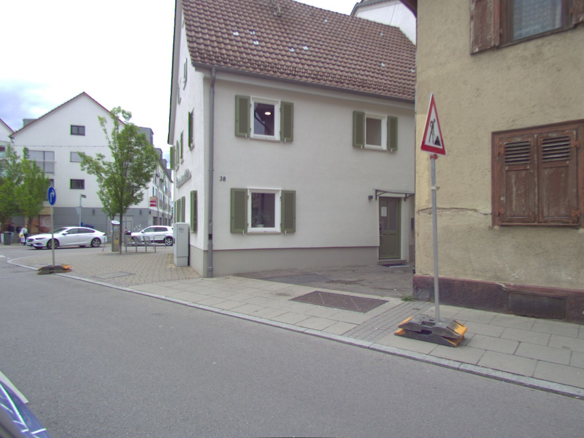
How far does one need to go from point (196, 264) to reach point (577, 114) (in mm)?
9472

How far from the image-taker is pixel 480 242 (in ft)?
19.1

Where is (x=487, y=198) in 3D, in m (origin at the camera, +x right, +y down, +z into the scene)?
(3.10, -0.31, 5.73)

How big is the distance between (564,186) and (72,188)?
43.2 metres

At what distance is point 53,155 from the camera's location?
3814 centimetres

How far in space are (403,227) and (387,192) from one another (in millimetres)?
1310

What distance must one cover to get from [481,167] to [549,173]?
92 cm

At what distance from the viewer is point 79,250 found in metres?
25.1

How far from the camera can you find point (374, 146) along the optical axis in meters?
12.3

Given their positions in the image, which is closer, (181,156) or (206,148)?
(206,148)

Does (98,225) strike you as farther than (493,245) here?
Yes

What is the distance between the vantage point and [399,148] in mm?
11995

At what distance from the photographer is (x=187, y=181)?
1254 centimetres

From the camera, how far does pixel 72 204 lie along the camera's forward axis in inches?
1517

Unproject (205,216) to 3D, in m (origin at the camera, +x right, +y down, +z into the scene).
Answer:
(-2.25, -0.05, 9.50)

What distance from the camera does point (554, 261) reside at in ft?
16.9

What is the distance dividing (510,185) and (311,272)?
622 centimetres

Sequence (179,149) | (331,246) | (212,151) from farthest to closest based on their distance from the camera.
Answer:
1. (179,149)
2. (331,246)
3. (212,151)

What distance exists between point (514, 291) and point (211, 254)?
6.75 meters

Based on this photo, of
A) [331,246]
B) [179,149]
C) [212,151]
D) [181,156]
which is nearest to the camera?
[212,151]

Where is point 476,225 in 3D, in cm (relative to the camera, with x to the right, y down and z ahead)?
(298, 11, 583)

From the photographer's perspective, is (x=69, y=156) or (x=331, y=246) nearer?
(x=331, y=246)

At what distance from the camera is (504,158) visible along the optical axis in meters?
5.56
